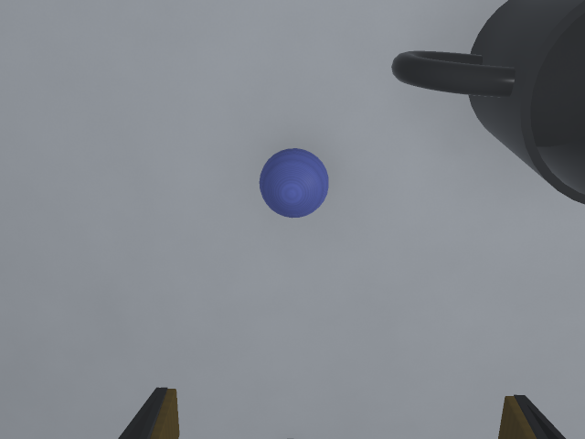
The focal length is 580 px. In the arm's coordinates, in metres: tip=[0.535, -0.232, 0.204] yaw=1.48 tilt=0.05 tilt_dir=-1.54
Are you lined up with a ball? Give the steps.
Ball: pixel (293, 183)
Going straight down, the gripper lands at: (337, 211)
Error right in the image ≈ -0.019 m
Error up in the image ≈ 0.023 m
Image right, in the arm's axes = (cos(yaw), sin(yaw)) = (cos(1.48), sin(1.48)) = (0.091, 0.996)
Image up, in the arm's axes = (-sin(yaw), cos(yaw)) = (-0.996, 0.091)
Move = error right × image right + error up × image up = -0.019 × (0.091, 0.996) + 0.023 × (-0.996, 0.091) = (-0.025, -0.017) m
Goal = tip + move = (0.535, -0.232) + (-0.025, -0.017) = (0.510, -0.249) m
Length of the move = √((-0.025)² + (-0.017)²) = 0.030 m
Lined up (within 0.02 m)? 0.030 ≥ 0.02, so no
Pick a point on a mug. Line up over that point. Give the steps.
Mug: pixel (523, 55)
Going straight down, the gripper lands at: (337, 211)
Error right in the image ≈ 0.056 m
Error up in the image ≈ 0.079 m
Image right, in the arm's axes = (cos(yaw), sin(yaw)) = (cos(1.48), sin(1.48)) = (0.091, 0.996)
Image up, in the arm's axes = (-sin(yaw), cos(yaw)) = (-0.996, 0.091)
Move = error right × image right + error up × image up = 0.056 × (0.091, 0.996) + 0.079 × (-0.996, 0.091) = (-0.074, 0.063) m
Goal = tip + move = (0.535, -0.232) + (-0.074, 0.063) = (0.461, -0.169) m
Length of the move = √((-0.074)² + 0.063²) = 0.097 m
Lined up before moving (within 0.02 m)? 0.097 ≥ 0.02, so no
